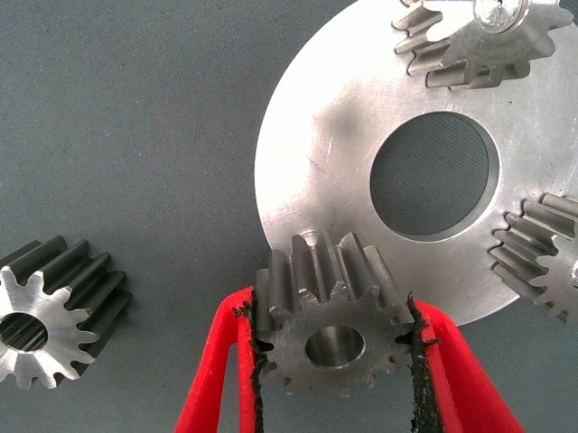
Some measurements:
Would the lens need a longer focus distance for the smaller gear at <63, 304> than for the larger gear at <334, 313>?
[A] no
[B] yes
B
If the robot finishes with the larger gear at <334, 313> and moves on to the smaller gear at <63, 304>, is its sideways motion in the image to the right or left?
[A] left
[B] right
A
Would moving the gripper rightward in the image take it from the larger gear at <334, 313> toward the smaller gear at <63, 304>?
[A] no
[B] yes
A
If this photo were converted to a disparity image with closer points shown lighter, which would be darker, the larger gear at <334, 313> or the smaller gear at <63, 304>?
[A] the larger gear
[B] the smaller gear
B
